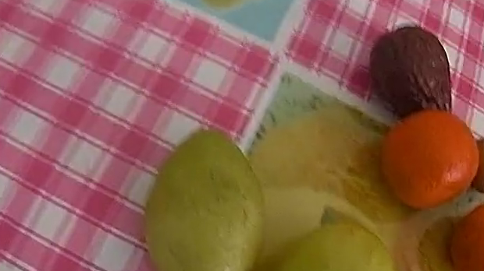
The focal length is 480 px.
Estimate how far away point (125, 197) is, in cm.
17.1
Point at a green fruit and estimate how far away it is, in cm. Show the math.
Pixel: (207, 209)
Edges: (145, 211), (263, 211)
Size in the image = 263 - 145 = 118 px
Actual size ≈ 3.6 cm
Depth = focal length * actual size / size in the image = 480 * 3.6 / 118 = 14.6 cm
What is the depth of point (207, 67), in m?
0.191
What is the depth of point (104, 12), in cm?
19.3
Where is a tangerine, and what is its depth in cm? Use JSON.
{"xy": [428, 149], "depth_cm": 16.0}
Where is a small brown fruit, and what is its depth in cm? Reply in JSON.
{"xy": [411, 75], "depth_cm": 17.4}
